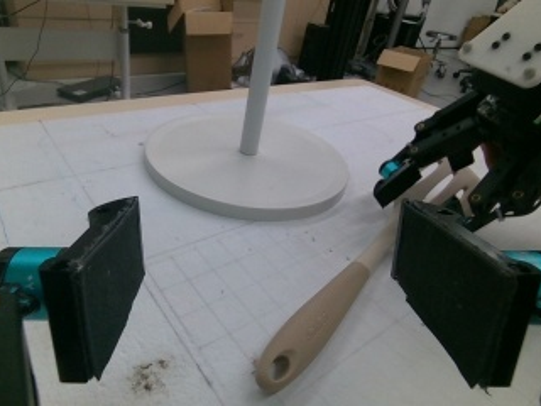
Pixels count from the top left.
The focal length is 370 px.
Can you estimate how wide the handle @ (296, 344) actually is? About 2.3 centimetres.
For this image, determine the depth of the handle @ (296, 344). About 19.2 centimetres.
